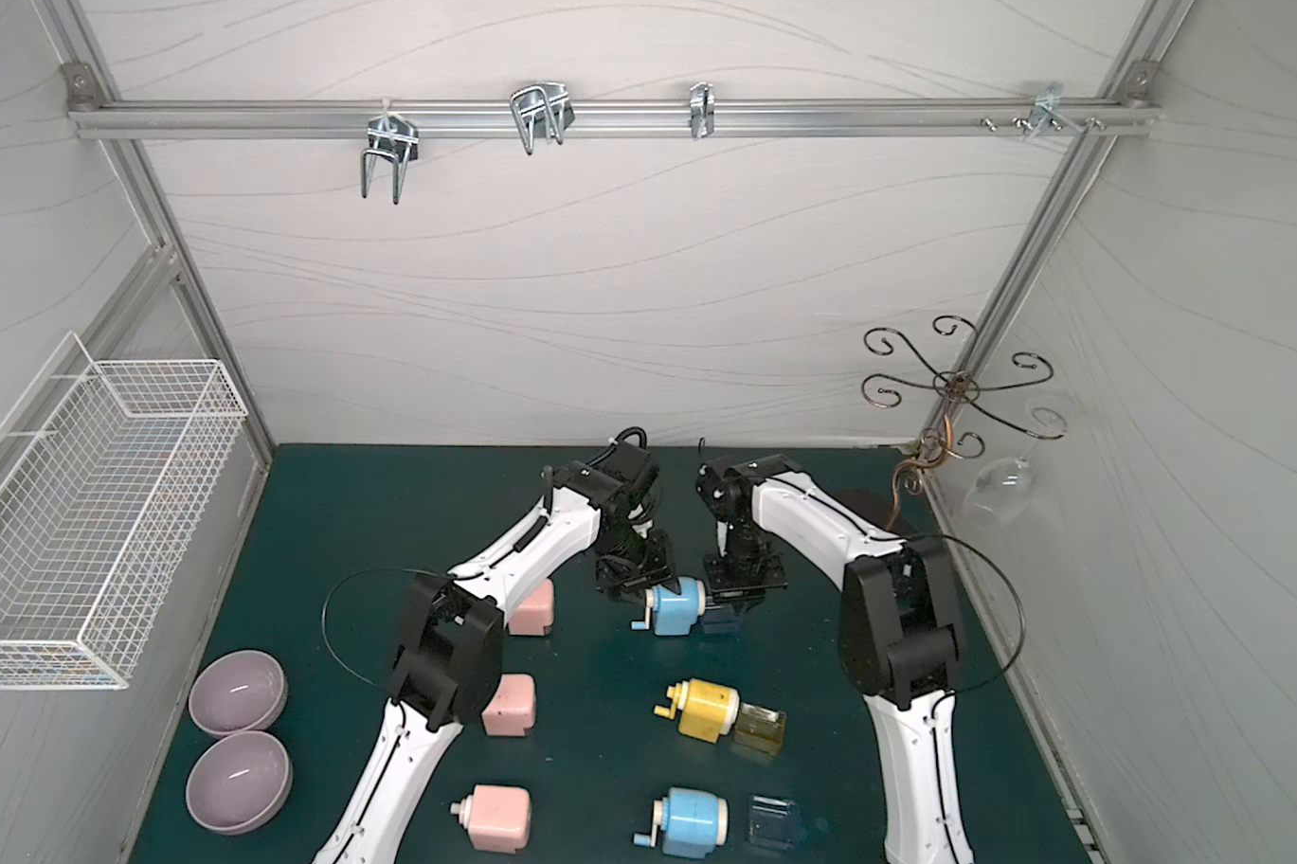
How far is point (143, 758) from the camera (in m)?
0.882
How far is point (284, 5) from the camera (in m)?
0.762
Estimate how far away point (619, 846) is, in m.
0.814
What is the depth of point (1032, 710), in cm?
97.9
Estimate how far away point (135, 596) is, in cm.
61.7
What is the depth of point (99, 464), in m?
0.776
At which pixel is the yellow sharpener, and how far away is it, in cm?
(706, 710), 85.1 cm
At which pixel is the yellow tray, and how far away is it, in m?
(760, 731), 0.907 m
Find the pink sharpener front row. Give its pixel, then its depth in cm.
(497, 818), 77.2 cm
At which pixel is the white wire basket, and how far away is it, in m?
(57, 558), 0.697 m
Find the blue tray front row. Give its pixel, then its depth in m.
(774, 822), 0.837 m
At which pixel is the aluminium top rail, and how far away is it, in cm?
(1133, 117), 79.9 cm
